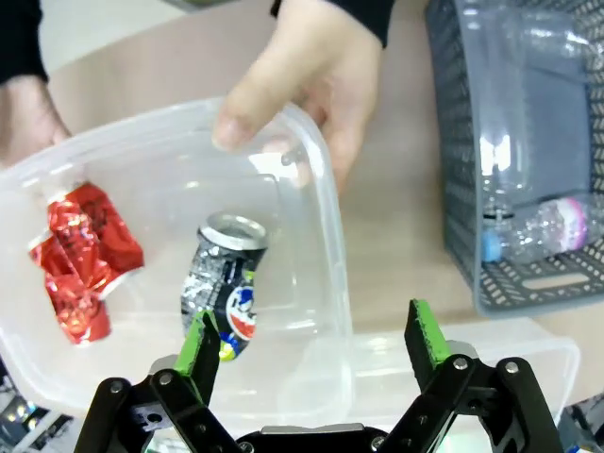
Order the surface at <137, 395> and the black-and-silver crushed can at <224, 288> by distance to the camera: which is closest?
The surface at <137, 395>
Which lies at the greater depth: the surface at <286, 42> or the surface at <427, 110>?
The surface at <427, 110>
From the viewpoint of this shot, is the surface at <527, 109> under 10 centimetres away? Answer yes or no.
No
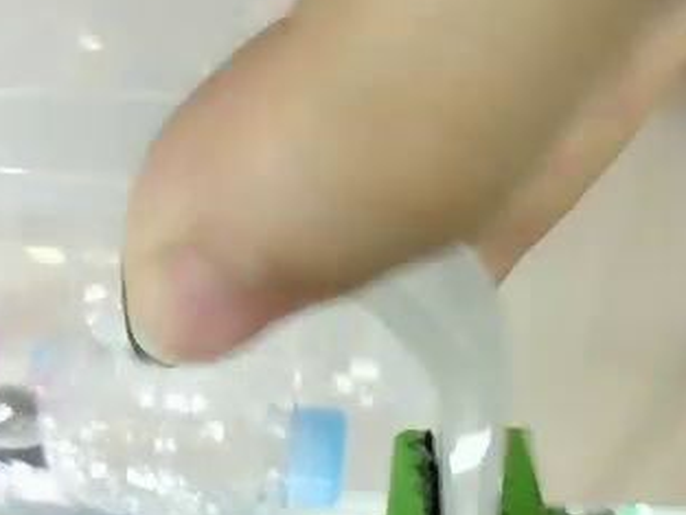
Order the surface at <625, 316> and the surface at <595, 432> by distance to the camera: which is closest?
The surface at <625, 316>
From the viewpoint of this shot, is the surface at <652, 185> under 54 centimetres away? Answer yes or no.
Yes
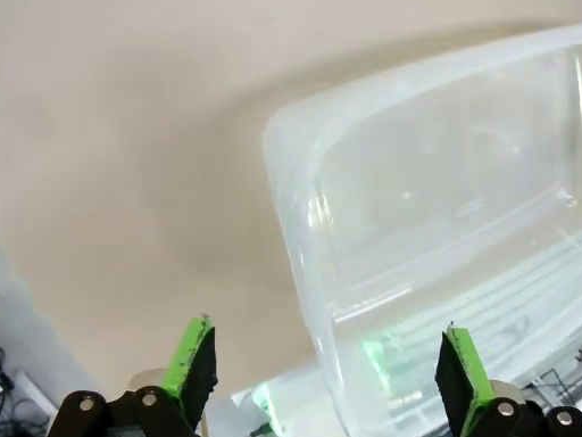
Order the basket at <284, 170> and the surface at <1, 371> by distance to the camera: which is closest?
The basket at <284, 170>
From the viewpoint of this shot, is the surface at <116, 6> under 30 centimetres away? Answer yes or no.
Yes
